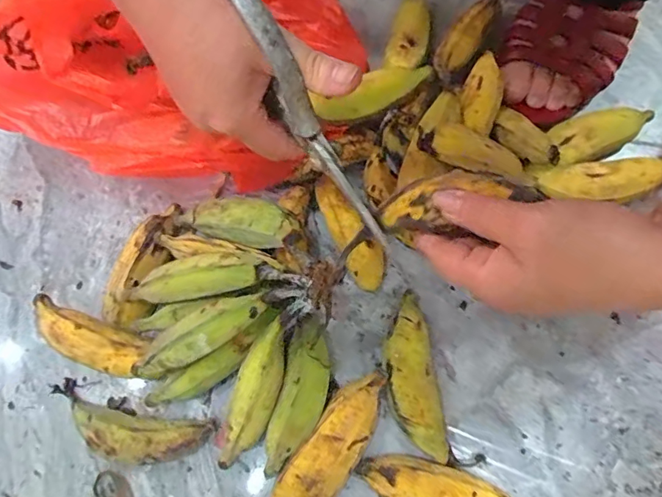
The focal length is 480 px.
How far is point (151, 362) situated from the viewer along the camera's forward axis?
32.5cm

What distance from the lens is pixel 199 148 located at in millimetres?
352

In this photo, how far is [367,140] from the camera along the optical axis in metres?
0.395

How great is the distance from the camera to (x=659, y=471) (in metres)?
0.336

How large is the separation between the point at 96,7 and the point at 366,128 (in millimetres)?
224

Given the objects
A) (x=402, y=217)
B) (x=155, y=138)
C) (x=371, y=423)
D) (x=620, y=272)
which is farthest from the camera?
(x=155, y=138)

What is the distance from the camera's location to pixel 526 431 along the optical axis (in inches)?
13.74

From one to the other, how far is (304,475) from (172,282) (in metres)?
0.158

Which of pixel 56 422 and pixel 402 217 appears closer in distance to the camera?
pixel 402 217

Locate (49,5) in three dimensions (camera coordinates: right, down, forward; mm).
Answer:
(-189, -163, 320)

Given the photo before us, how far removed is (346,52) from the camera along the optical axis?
41.8 centimetres

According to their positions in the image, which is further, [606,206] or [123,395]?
[123,395]

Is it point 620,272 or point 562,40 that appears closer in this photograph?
point 620,272

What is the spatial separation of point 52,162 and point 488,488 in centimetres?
43.9

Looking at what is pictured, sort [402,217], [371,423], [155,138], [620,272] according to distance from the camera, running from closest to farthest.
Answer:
[620,272]
[402,217]
[371,423]
[155,138]

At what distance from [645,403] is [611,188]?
16.2 cm

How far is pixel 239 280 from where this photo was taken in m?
0.325

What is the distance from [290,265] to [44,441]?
0.225 m

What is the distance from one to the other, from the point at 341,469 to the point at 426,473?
2.24 inches

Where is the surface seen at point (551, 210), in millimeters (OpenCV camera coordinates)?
(104, -18, 226)

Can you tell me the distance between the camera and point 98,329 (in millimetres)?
338

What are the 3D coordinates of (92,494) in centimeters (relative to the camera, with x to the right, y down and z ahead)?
(-17.2, 17.7, 34.3)

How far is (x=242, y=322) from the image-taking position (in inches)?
12.36
